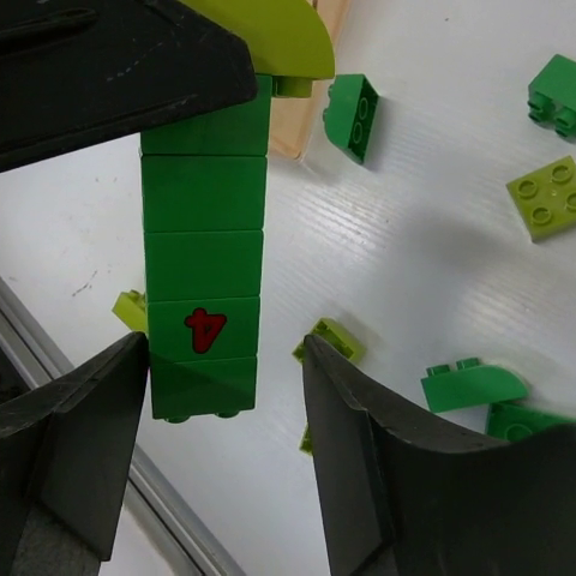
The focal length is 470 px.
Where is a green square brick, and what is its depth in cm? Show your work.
Location: (172, 339)
Endpoints: (151, 332), (259, 328)
Span in the image = √((259 − 151)² + (332 − 328)²) = 108 px
True span ≈ 3.0 cm
Depth = focal length × true span / span in the image = 470 × 3.0 / 108 = 13.1 cm
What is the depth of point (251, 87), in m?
0.105
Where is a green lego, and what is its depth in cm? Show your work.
Location: (556, 201)
Endpoints: (541, 169), (567, 228)
Span in the image = √((567 − 541)² + (228 − 169)²) = 64 px
True span ≈ 3.3 cm
Depth = focal length × true span / span in the image = 470 × 3.3 / 64 = 24.2 cm
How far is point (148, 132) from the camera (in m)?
0.112
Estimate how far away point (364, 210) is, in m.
0.311
